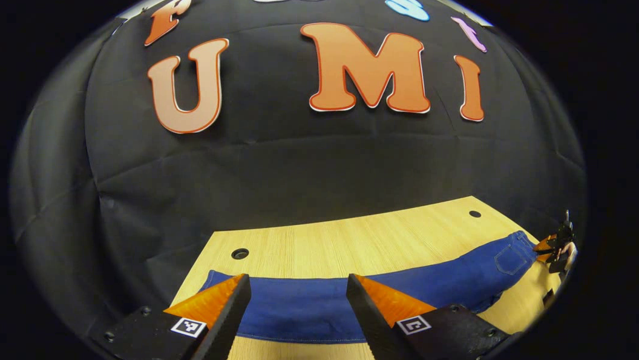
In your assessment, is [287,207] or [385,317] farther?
[287,207]

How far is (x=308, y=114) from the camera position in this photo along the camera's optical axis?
0.478 metres

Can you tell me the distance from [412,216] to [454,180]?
0.264 metres

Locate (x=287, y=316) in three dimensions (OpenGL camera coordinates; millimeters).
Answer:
(-53, -294, -279)

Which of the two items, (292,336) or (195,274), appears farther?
(195,274)

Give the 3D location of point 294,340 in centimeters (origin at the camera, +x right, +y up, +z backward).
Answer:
(-3.2, -31.3, -22.3)

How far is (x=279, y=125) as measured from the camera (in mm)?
481

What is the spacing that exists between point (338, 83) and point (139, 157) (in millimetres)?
640

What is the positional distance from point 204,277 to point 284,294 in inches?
9.56

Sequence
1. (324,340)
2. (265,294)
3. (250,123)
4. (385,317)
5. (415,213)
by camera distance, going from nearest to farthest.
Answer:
(385,317), (324,340), (265,294), (250,123), (415,213)

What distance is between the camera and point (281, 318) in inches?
10.76

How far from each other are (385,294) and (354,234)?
488 mm

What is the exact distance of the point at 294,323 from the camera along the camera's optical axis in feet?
0.860

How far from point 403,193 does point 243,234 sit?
596 millimetres

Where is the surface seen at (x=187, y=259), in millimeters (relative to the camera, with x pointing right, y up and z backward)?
(-532, -361, -588)

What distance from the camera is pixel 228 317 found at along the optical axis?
72 millimetres

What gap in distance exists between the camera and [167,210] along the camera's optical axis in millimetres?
510

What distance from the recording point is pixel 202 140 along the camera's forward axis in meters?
0.462

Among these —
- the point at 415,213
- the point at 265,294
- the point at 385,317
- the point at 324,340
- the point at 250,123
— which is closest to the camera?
the point at 385,317

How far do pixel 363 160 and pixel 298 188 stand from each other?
223mm

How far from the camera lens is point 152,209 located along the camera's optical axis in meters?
0.479

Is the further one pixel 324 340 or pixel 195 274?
pixel 195 274

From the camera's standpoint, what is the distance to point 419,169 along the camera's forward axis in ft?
2.000
